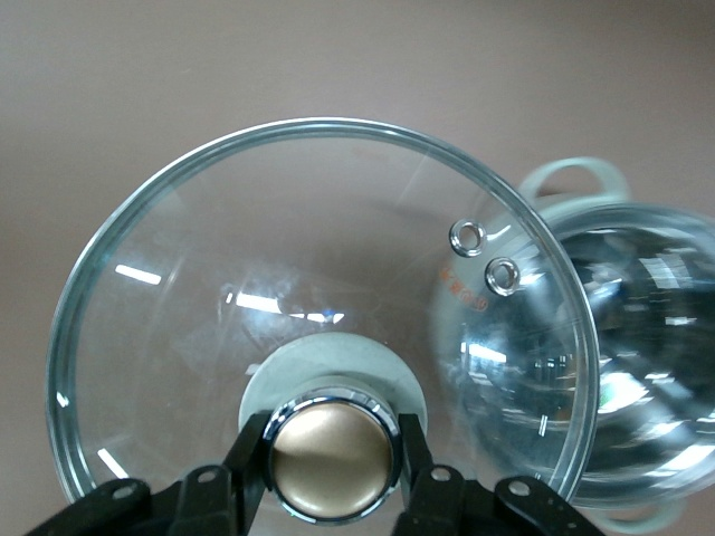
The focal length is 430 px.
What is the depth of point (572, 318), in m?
0.181
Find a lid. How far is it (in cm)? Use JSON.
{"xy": [288, 231], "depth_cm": 37.3}
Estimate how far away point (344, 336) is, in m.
0.161
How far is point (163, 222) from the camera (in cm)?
18.5
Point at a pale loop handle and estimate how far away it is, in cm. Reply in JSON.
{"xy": [615, 184], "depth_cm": 41.7}
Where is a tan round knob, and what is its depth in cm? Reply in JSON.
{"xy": [331, 451], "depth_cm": 13.3}
